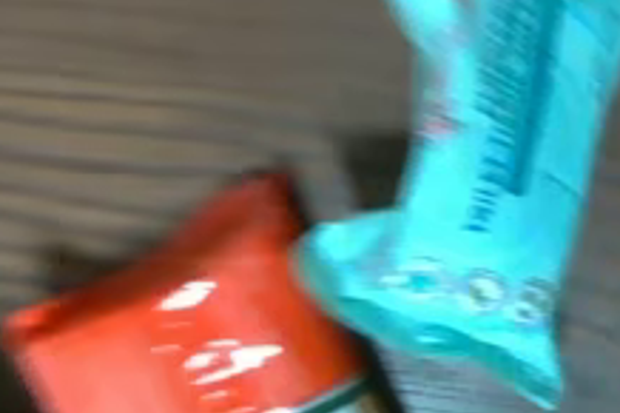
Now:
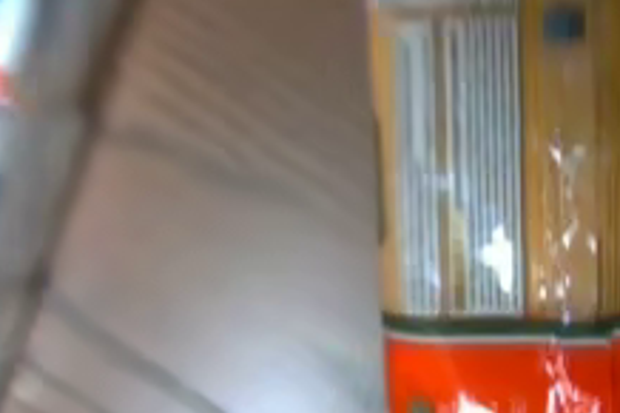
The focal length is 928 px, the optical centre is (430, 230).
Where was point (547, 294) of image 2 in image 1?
out of view
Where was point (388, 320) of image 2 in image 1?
out of view
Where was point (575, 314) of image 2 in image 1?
out of view
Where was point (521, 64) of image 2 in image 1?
out of view
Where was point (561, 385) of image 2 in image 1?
out of view
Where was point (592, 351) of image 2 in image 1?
out of view
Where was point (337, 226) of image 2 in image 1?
out of view
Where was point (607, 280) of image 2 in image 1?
out of view
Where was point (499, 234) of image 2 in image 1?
out of view
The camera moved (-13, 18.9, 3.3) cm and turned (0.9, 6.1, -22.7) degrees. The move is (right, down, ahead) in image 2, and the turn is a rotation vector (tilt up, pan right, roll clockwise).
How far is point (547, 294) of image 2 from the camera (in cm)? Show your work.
In image 1: out of view, so can't triangulate
Depth ≈ 23.6 cm
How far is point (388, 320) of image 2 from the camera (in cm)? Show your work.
In image 1: out of view, so can't triangulate
Depth ≈ 24.6 cm
